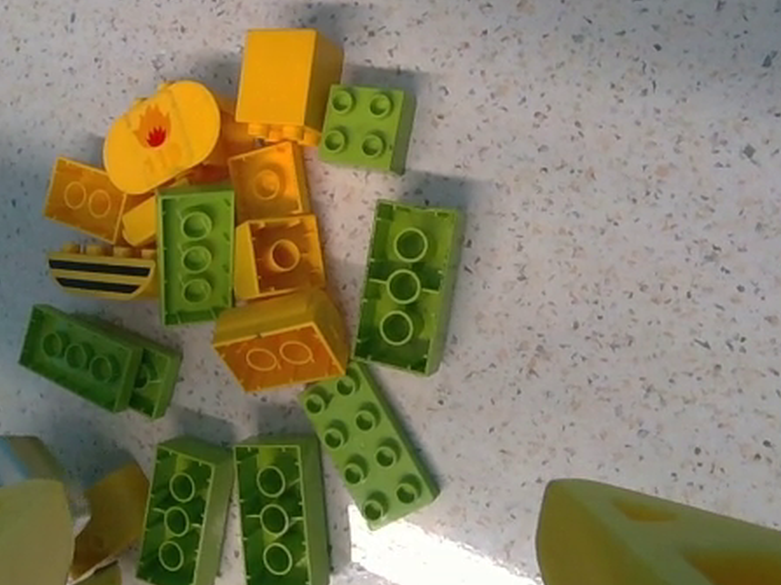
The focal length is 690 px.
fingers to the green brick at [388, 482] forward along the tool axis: 14 cm.
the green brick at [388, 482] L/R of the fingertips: Right.
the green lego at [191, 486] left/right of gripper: Left.
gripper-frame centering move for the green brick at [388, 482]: 4 cm to the right, 13 cm down.
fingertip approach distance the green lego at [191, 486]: 16 cm.
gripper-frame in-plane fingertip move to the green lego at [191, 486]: 5 cm to the left, 16 cm down.
